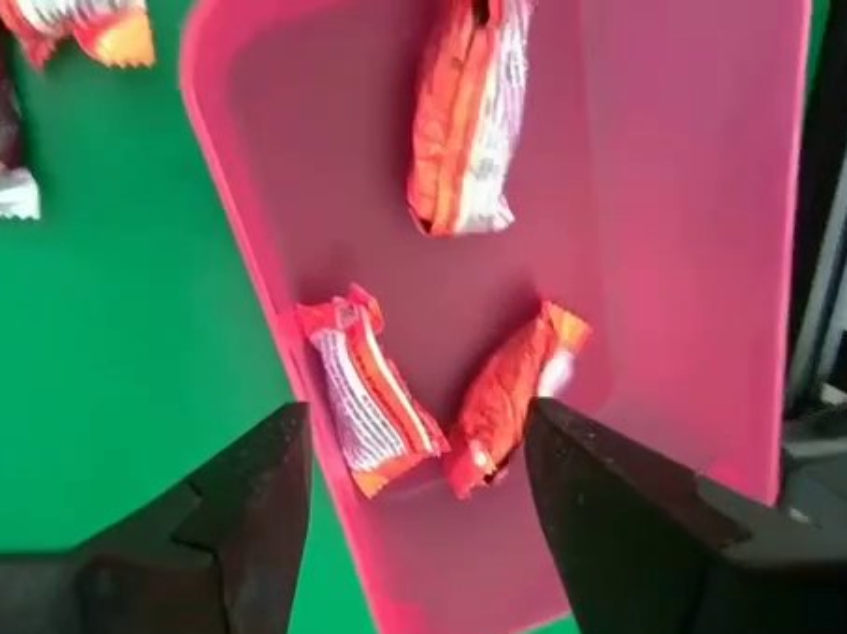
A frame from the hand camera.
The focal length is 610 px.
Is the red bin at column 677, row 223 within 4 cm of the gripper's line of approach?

no

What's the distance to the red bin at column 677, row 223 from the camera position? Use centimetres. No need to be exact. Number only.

18

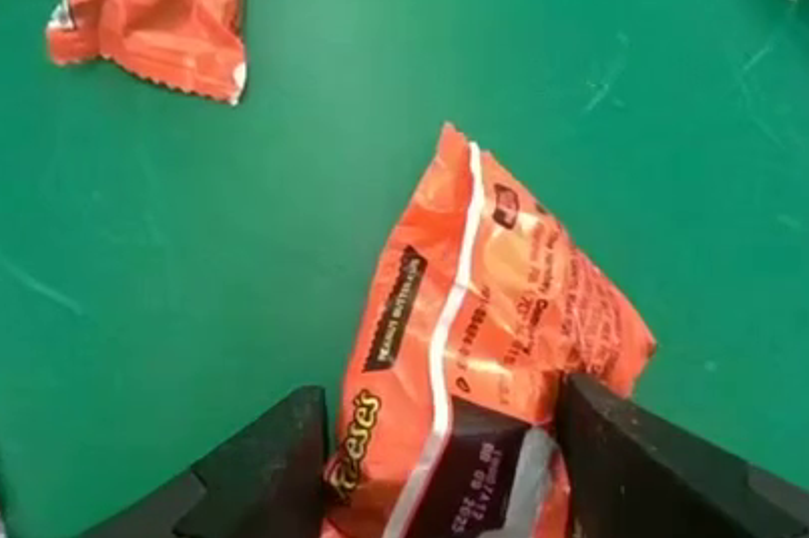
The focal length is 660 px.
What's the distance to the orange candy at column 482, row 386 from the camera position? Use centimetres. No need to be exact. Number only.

10

